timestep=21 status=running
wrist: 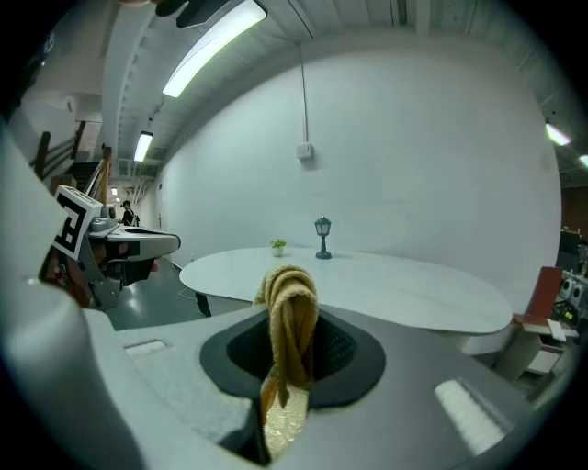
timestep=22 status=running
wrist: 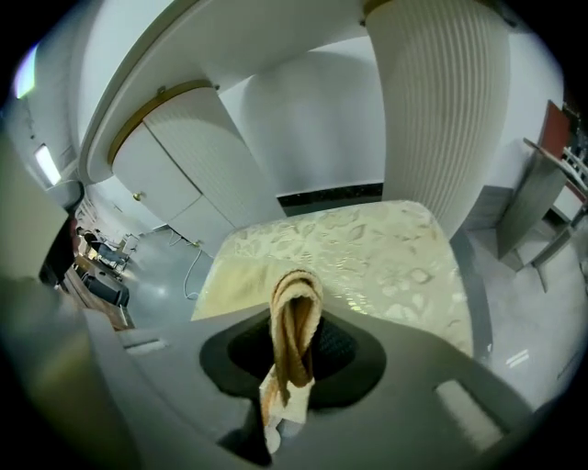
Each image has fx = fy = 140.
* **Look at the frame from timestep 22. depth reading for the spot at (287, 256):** 165mm
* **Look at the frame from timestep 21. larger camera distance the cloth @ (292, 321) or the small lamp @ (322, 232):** the small lamp
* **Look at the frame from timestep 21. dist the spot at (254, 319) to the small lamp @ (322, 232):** 540mm
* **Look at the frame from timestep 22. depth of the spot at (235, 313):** 80mm
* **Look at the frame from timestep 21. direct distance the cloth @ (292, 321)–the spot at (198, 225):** 1763mm
